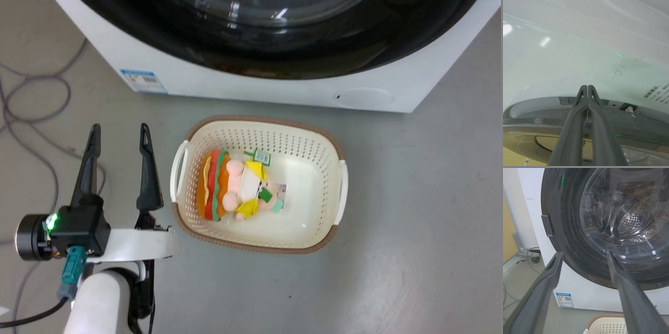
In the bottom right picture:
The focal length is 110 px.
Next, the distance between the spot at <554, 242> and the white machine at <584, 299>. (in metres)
About 0.311 metres

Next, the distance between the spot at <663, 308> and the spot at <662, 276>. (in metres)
About 0.235 metres

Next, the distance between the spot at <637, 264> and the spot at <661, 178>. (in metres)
About 0.243 metres

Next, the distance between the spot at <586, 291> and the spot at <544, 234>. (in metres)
About 0.283 metres

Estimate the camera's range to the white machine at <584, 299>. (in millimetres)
About 508 millimetres

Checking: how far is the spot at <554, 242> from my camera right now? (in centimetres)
About 33.2 centimetres

